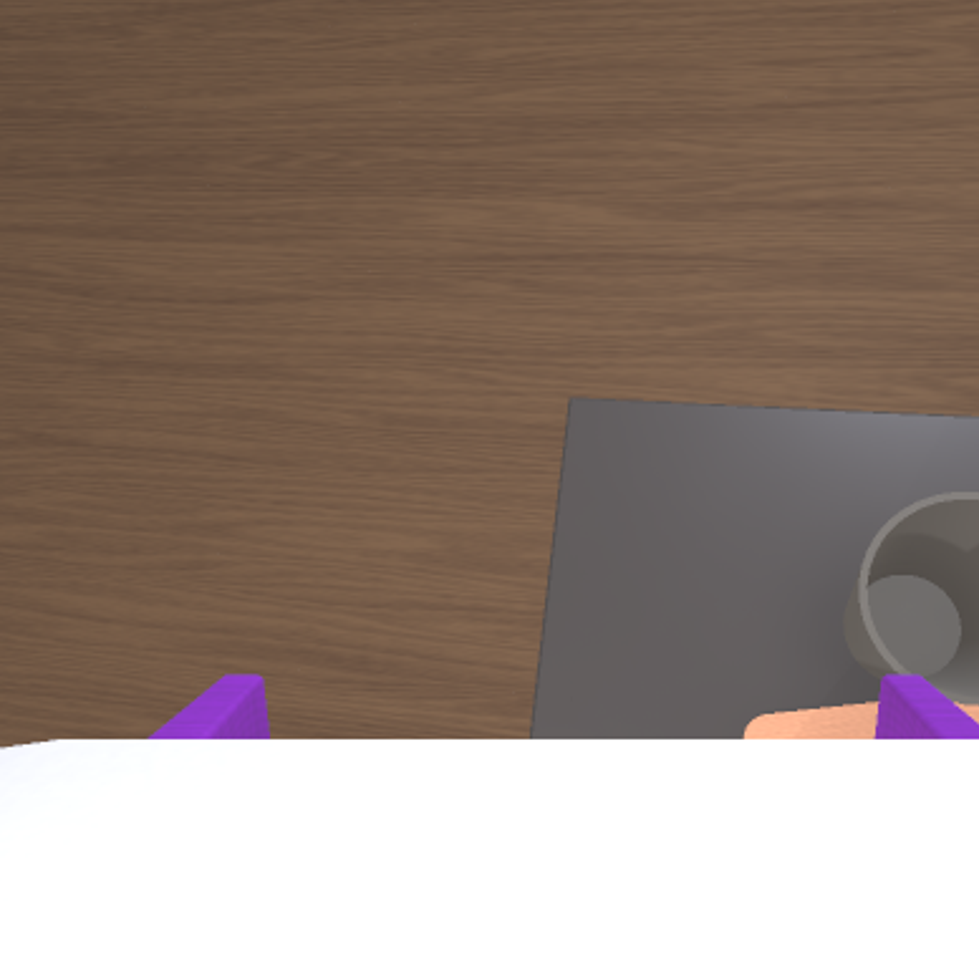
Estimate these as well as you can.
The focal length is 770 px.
Query: What lateral offset separates the cup at pixel column 970, row 599 from the gripper's fingertips? Give it in centimeters. A rough figure will do.
Result: 18 cm right
Query: Along the gripper's pointing direction, how far is the fingertip plane from the cup at pixel column 970, row 599? Give it in centimeters. A rough figure will do.
Result: 24 cm
Query: How far does the arm still need to advance before the fingertips are even with the spot at pixel column 604, row 695? Give it in centimeters. A rough figure will do.
Result: 26 cm
Query: From the wrist camera view, how far is the spot at pixel column 566, row 629 from the fingertips? Give it in centimeters. A rough figure will do.
Result: 29 cm
Query: to reach the spot at pixel column 604, row 695 do the jaws go right? Write 1 for yes and 0 for no.
Result: 1
